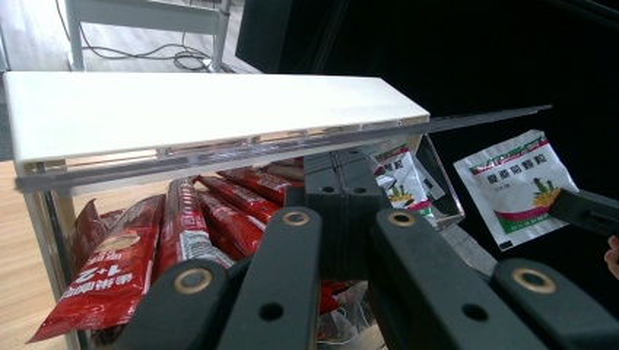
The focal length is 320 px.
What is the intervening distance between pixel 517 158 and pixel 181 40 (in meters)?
2.54

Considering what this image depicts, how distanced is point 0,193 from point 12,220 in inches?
1.85

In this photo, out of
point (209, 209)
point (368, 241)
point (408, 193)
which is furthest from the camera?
point (408, 193)

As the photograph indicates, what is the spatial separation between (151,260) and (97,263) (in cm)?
1.7

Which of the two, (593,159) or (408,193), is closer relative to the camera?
(408,193)

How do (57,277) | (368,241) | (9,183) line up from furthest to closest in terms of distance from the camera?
(9,183) > (57,277) > (368,241)

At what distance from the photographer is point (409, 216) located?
0.08 m

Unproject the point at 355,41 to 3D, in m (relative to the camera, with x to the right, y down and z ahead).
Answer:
(0.217, -0.636, 1.501)

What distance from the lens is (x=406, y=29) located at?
1.28 m

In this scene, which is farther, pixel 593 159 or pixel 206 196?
pixel 593 159

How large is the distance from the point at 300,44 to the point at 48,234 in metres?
1.86

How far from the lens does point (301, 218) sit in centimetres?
8.0

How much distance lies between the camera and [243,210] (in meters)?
0.17

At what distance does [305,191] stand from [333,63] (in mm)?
1644

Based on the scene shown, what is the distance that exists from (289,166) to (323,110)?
0.147 ft

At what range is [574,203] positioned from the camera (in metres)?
0.24

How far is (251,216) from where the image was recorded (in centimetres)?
15.1

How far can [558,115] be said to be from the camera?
0.94 meters

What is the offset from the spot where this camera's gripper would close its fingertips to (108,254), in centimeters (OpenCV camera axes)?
(-8.5, 2.8, 0.6)

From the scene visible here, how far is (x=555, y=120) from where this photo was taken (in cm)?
95.1

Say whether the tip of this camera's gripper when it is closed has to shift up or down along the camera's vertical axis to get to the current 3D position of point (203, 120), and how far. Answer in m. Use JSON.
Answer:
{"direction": "up", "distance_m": 0.030}

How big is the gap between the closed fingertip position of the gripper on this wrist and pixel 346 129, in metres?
0.11

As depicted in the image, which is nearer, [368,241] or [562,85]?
[368,241]

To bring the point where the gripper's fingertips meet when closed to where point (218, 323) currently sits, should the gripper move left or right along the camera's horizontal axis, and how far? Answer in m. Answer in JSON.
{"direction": "left", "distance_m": 0.026}

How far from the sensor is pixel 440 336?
0.05m

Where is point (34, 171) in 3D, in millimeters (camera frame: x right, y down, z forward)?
(-100, -1, 114)

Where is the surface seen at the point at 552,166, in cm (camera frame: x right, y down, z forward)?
(18.8, -0.6, 24.3)
